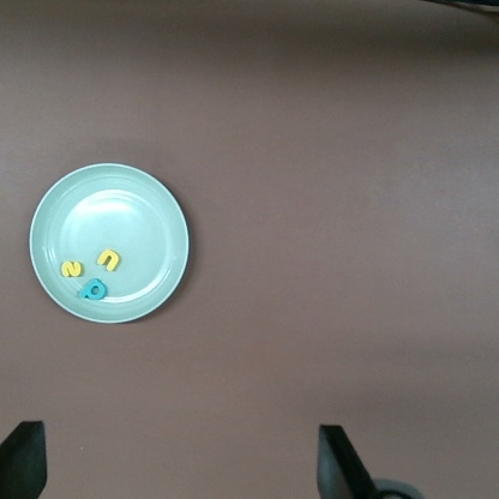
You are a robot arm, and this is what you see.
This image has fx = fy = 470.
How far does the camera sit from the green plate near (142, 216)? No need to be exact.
The distance from the camera to the green plate near (142, 216) is 60 centimetres.
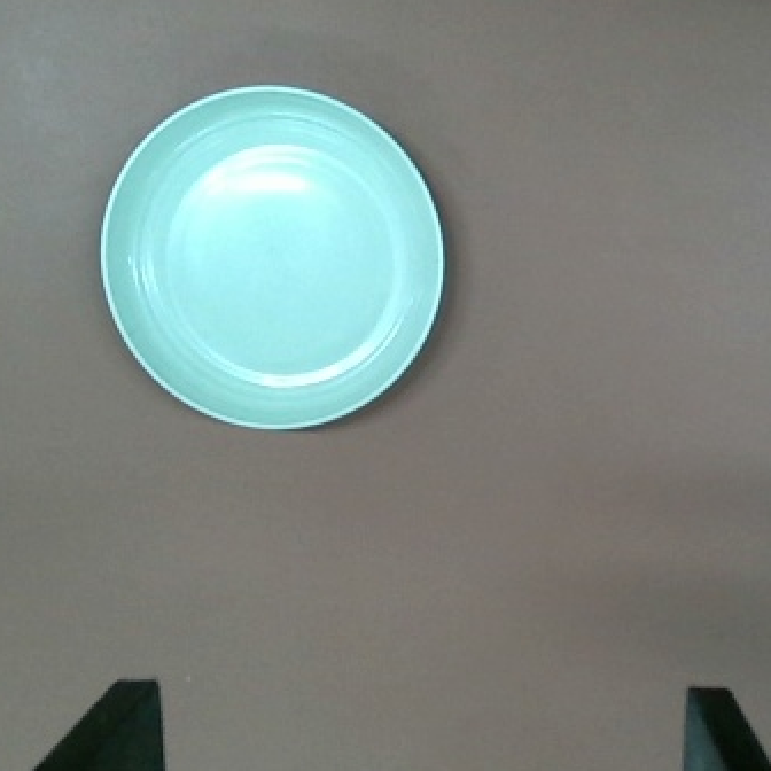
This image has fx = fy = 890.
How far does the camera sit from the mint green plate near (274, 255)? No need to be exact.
The distance from the camera to the mint green plate near (274, 255) is 54 centimetres.
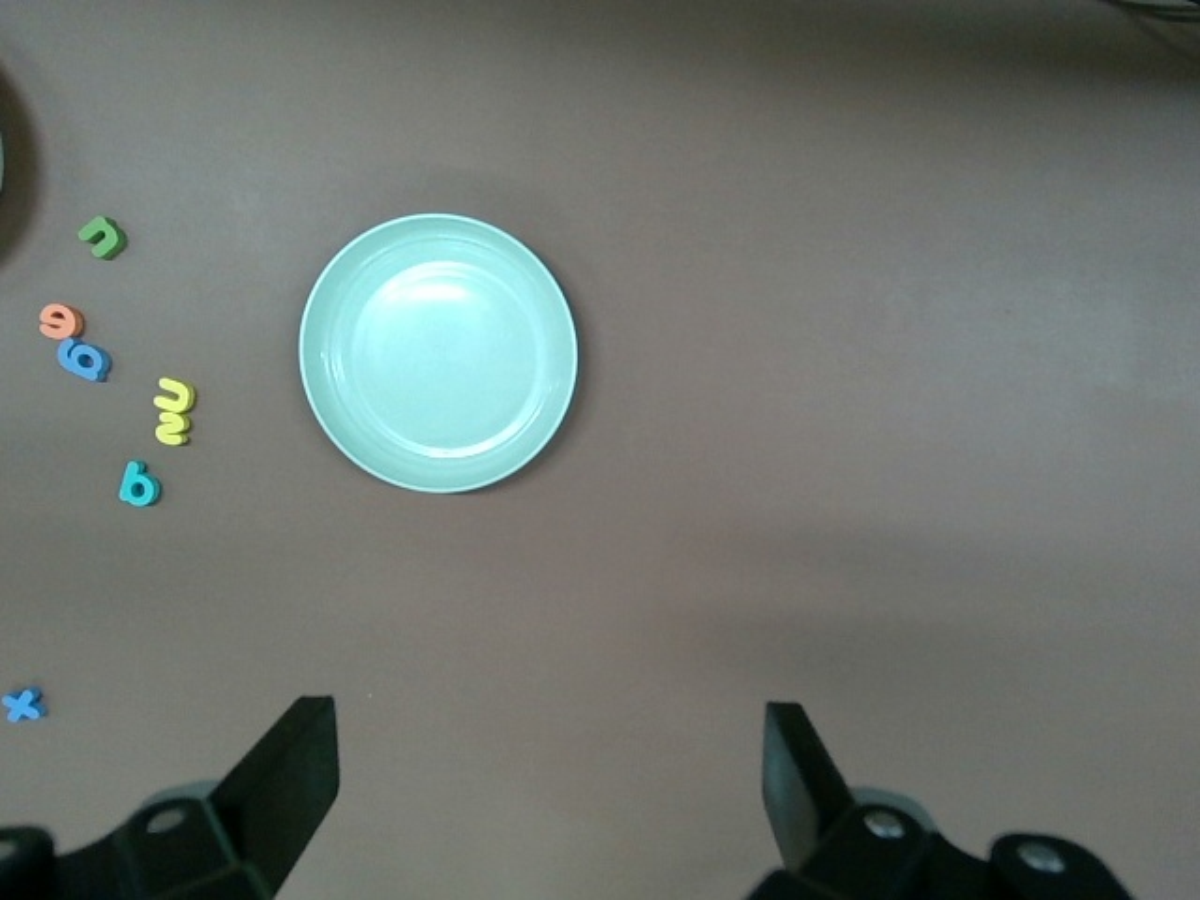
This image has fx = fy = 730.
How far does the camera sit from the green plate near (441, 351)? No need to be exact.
The distance from the camera to the green plate near (441, 351) is 54 centimetres.
